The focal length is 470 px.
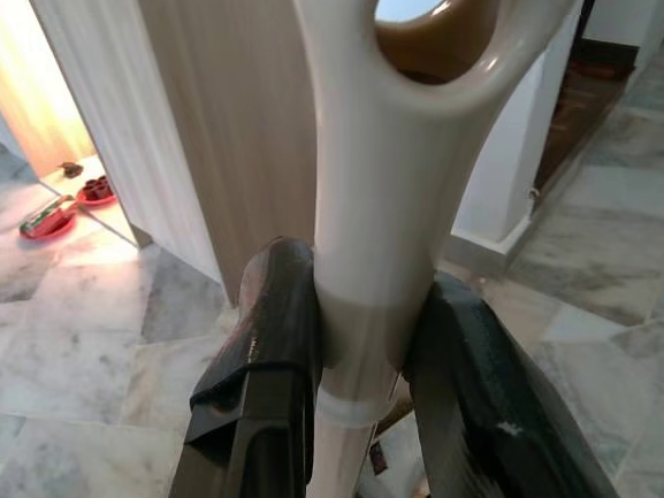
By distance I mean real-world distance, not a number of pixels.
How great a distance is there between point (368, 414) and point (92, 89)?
41.40 inches

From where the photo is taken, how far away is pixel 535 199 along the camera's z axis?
3.765ft

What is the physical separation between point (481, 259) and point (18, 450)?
3.446 ft

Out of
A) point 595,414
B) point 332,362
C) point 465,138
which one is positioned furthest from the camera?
point 595,414

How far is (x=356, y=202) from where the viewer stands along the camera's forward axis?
0.215 ft

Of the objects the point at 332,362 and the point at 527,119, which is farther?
the point at 527,119

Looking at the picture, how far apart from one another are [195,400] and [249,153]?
3.108ft

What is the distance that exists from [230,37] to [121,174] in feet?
1.548

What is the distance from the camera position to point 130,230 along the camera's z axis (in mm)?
1401

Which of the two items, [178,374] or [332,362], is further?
[178,374]

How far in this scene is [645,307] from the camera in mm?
1051

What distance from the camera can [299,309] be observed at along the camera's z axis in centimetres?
7.4

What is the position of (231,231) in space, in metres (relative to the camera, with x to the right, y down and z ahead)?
(-0.218, -0.038, 1.024)

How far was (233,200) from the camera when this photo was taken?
0.991 m

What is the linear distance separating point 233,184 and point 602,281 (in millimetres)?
881

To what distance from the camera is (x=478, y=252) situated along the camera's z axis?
1129 mm

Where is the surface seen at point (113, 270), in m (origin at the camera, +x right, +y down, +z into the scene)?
(-0.594, 0.059, 1.272)

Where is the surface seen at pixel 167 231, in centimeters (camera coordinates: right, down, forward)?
(-39.7, -4.2, 113.1)

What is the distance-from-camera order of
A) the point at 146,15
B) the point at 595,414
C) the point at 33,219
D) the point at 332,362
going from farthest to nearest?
the point at 33,219 → the point at 595,414 → the point at 146,15 → the point at 332,362

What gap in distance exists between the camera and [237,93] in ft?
2.948

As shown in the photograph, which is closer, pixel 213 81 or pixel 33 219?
pixel 213 81

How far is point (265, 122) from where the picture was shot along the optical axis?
979 mm

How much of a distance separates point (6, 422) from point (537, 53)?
1.176 meters
